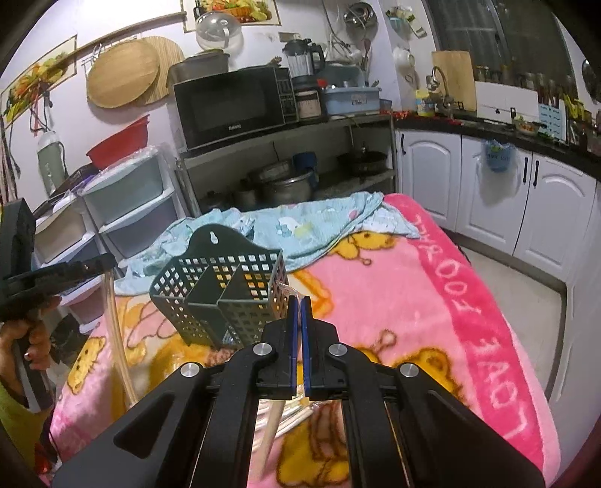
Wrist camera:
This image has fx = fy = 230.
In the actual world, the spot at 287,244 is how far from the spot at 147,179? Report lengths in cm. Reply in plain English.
That's roughly 58.7 cm.
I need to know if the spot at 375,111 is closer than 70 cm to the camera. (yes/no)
no
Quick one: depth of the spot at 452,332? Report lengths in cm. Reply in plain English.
Looks like 24.4 cm.
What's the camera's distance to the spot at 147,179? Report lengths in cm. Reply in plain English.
The depth is 66.0 cm.
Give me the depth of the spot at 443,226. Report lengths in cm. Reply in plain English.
Depth: 123.6 cm.
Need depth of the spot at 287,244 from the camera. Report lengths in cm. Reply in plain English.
It's about 47.8 cm away.
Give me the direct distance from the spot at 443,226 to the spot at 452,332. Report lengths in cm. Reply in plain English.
Somewhere around 123.7 cm.
